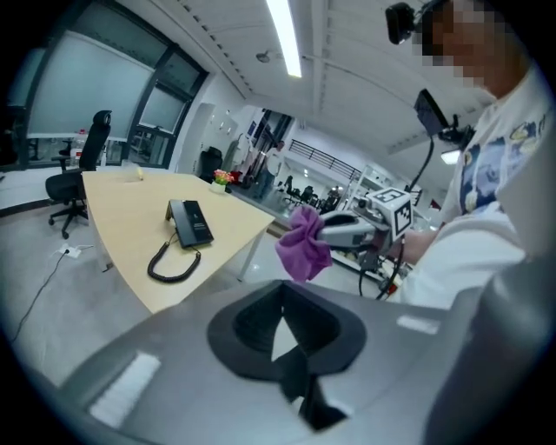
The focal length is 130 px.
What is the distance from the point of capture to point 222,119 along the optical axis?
1984mm

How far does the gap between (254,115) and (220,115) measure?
1.953 metres

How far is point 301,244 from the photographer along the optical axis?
0.655 ft

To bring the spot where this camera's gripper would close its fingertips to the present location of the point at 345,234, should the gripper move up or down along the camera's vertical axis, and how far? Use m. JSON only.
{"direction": "up", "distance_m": 0.029}

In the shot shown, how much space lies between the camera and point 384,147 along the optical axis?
2.135 metres

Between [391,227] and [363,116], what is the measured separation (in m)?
2.736

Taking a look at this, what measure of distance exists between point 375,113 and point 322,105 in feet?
3.343

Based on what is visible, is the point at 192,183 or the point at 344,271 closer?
the point at 192,183

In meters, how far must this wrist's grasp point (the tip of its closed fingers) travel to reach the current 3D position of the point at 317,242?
0.097

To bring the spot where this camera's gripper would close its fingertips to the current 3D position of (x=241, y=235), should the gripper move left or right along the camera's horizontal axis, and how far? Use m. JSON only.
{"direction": "left", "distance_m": 0.179}

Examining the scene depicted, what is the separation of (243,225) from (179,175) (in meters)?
0.855

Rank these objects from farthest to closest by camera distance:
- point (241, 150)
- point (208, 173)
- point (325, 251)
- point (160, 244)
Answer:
point (241, 150)
point (208, 173)
point (160, 244)
point (325, 251)

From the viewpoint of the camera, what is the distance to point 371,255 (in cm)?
21.3

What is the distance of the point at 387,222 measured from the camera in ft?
0.620

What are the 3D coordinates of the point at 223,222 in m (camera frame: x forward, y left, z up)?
(0.629, 0.279, -0.015)

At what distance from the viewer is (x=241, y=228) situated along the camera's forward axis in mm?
659

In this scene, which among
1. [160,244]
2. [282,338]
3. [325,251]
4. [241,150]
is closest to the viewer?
[325,251]

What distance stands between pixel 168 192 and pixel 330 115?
10.067ft

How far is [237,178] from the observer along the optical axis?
151.35 inches

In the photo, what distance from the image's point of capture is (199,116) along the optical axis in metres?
1.718

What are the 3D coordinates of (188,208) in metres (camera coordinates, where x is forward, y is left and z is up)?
(0.427, 0.336, 0.040)

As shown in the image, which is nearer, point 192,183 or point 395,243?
point 395,243

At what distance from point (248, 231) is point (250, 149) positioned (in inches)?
141.46

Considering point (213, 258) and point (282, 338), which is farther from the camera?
point (282, 338)

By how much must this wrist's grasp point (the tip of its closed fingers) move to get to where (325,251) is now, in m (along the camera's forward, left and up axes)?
(0.080, -0.062, 0.004)

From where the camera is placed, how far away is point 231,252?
0.450 meters

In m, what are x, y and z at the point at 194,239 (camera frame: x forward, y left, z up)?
(0.376, 0.273, -0.066)
